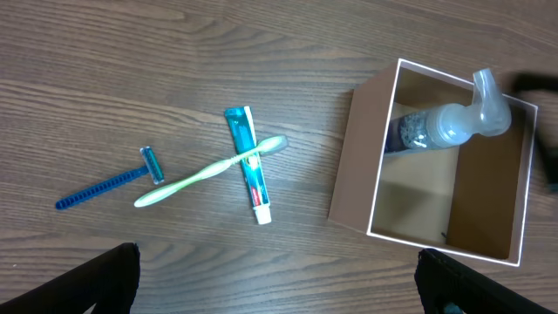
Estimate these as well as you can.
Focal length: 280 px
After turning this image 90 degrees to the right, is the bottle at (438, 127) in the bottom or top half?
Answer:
bottom
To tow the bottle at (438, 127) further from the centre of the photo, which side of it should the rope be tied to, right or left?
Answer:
right
